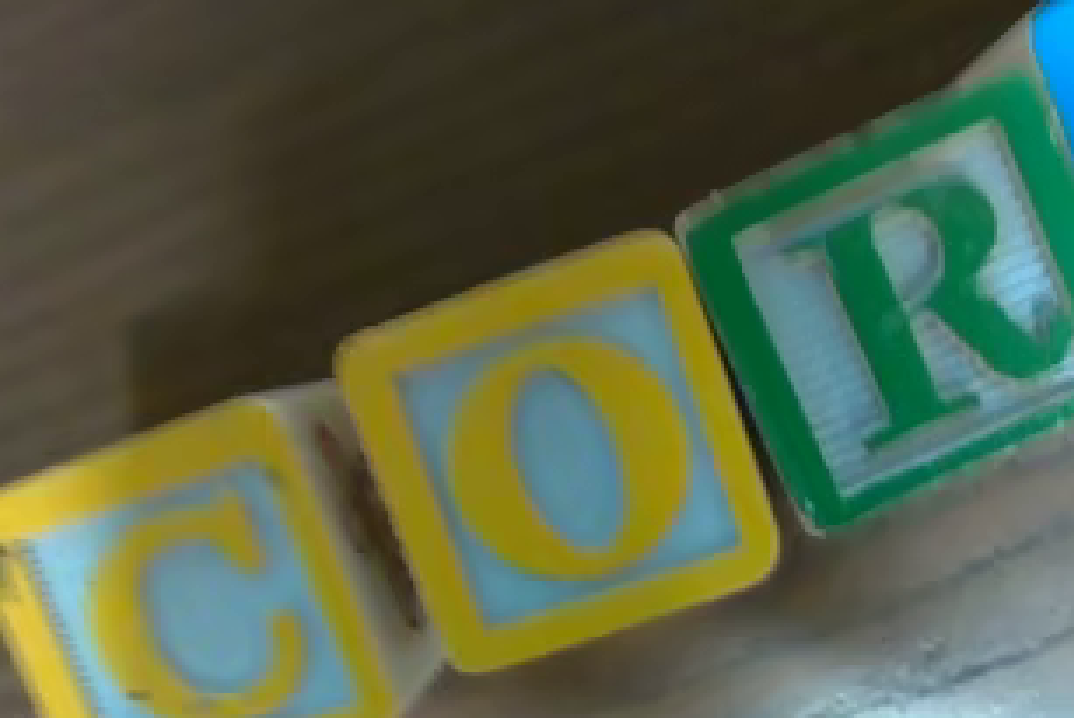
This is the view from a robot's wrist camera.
If I want to set a napkin beside the yellow-edged block at (537, 394) on the side away from the green block at (911, 292), which side of the yellow-edged block at (537, 394) is that in the image, left or right? Answer: left
If the green block at (911, 292) slid sideways at a constant speed, which way, left or right, would get it out of the photo sooner? Answer: right
